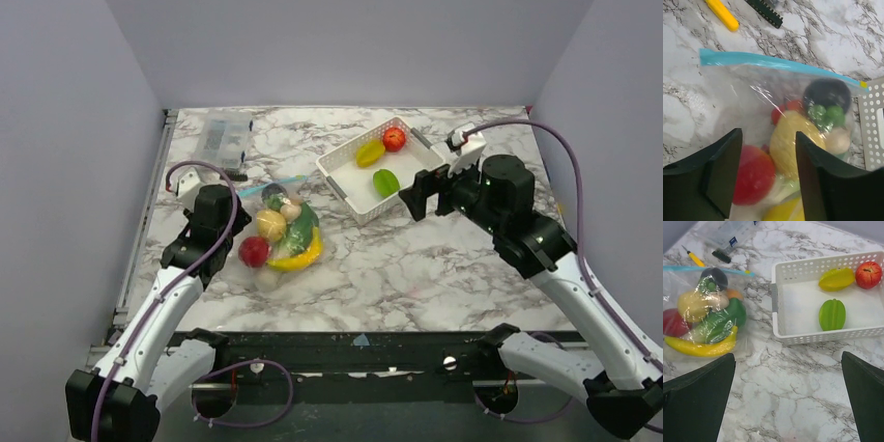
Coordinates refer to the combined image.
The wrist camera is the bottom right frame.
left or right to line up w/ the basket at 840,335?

Right

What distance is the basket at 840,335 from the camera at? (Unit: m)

0.417 metres

